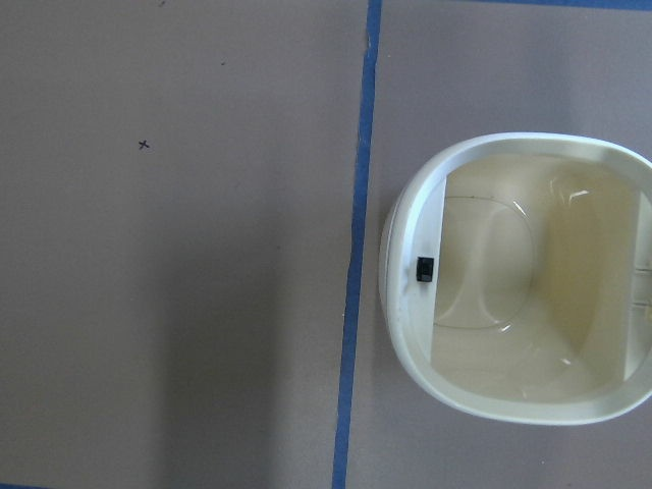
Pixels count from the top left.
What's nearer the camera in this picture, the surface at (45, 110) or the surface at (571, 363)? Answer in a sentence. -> Weighing the surface at (45, 110) against the surface at (571, 363) for camera distance, the nearer is the surface at (571, 363).
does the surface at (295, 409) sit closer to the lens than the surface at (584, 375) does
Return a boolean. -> false
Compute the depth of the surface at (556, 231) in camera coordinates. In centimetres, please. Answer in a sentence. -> The surface at (556, 231) has a depth from the camera of 33.2 centimetres.
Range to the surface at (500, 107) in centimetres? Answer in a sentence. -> The picture puts the surface at (500, 107) at a depth of 34.9 centimetres.
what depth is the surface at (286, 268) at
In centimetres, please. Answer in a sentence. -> The z-distance from the camera to the surface at (286, 268) is 35.7 centimetres.
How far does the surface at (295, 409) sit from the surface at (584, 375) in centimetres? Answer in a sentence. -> In the real scene, the surface at (584, 375) and the surface at (295, 409) are separated by 20.0 centimetres, point to point.
